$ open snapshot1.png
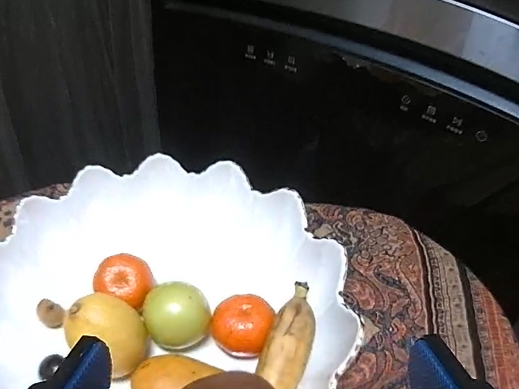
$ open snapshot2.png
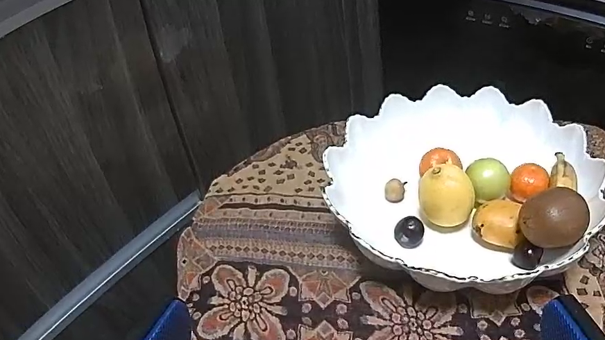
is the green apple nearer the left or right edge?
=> right
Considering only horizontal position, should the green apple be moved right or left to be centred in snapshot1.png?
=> right
